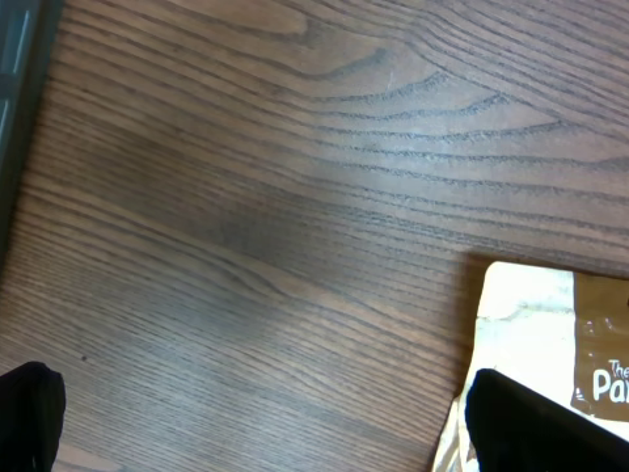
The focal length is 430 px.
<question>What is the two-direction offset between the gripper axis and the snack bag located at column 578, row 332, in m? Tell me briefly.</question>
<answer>Move the gripper 0.149m to the right and 0.054m down.</answer>
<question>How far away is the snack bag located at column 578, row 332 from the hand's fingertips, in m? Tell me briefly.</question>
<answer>0.181m away.</answer>
